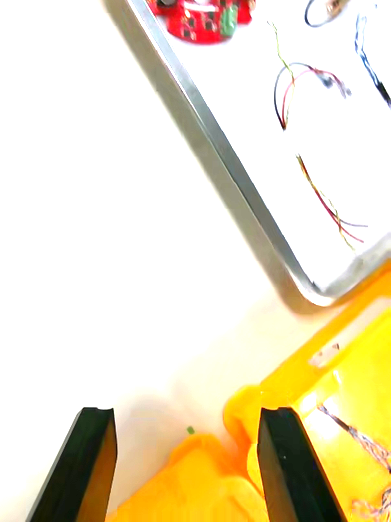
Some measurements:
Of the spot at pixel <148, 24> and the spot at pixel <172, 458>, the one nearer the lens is the spot at pixel <148, 24>.
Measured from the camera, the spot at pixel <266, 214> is 0.267 m away.
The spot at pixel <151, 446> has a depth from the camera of 0.266 m.
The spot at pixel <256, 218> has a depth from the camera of 0.265 m.
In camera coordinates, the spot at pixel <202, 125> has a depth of 0.249 m.
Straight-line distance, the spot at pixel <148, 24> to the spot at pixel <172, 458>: 0.347 m.
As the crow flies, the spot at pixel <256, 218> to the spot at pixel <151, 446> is 0.209 m.
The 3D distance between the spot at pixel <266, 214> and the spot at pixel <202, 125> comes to 0.088 m.
